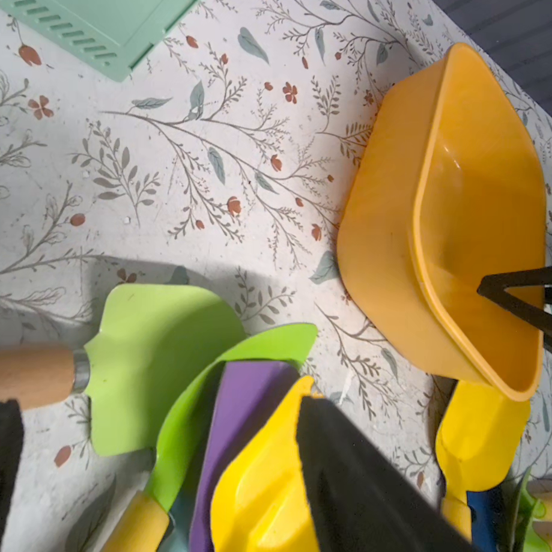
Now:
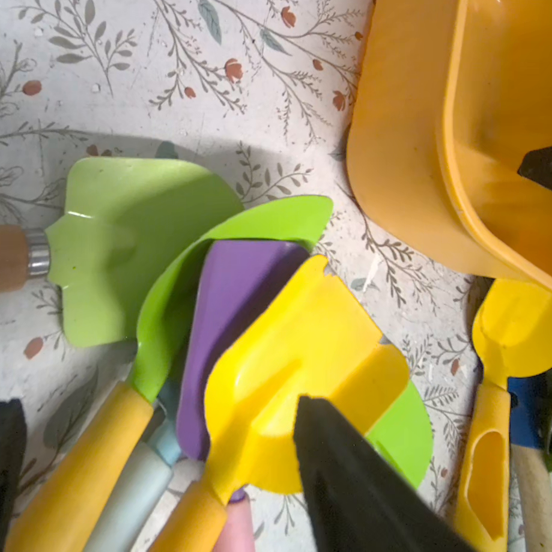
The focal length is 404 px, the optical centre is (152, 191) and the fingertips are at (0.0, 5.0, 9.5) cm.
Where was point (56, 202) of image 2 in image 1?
[89, 319]
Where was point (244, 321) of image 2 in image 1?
[246, 434]
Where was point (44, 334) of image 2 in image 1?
[73, 442]
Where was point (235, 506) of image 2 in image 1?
out of view
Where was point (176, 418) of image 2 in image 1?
[189, 527]
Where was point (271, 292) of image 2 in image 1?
[268, 408]
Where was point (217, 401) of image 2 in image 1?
[221, 512]
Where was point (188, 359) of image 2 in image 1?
[202, 470]
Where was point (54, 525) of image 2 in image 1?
out of view
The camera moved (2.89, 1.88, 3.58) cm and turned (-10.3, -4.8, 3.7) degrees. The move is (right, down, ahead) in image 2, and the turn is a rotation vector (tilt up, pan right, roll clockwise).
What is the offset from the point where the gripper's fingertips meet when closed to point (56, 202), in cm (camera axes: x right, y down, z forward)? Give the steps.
Match in image 1: (89, 319)
Lens distortion: small
Without the rotation = (89, 319) rotated by (10.3, 4.8, -3.7) degrees = (131, 244)
Parallax in x = 131 - 56 = 75 px
Pixels from centre = 131 - 152 = -21 px
Depth = (focal length * move right - pixels from centre * move ahead) / parallax = (404 * 2.89 - (-21) * 3.58) / 75 = (1167.56 - (-75.18)) / 75 = 1242.74 / 75 = 16.6 cm
Right of the camera = (x - centre x) * depth / focal length = (56 - 152) * 16.6 / 404 = -3.9 cm
Down from the camera = (y - centre y) * depth / focal length = (202 - 191) * 16.6 / 404 = 0.5 cm
Offset = (right, down, depth) - fingertips = (-3.9, 0.5, 16.6) - (0.0, 5.0, 9.5) = (-3.9, -4.5, 7.1) cm
Would closing now pinch that exact spot? no
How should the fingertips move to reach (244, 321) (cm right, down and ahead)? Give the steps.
Match in image 1: (246, 434)
Lens distortion: small
Without the rotation = (246, 434) rotated by (10.3, 4.8, -3.7) degrees = (285, 341)
Parallax in x = 285 - 244 = 41 px
Pixels from centre = 285 - 152 = 133 px
Depth = (focal length * move right - pixels from centre * move ahead) / parallax = (404 * 2.89 - 133 * 3.58) / 41 = (1167.56 - 476.14) / 41 = 691.42 / 41 = 16.9 cm
Right of the camera: about 3.9 cm
Down from the camera: about 5.1 cm
Offset = (right, down, depth) - fingertips = (3.9, 5.1, 16.9) - (0.0, 5.0, 9.5) = (3.9, 0.1, 7.4) cm
Would closing now pinch that exact spot? no
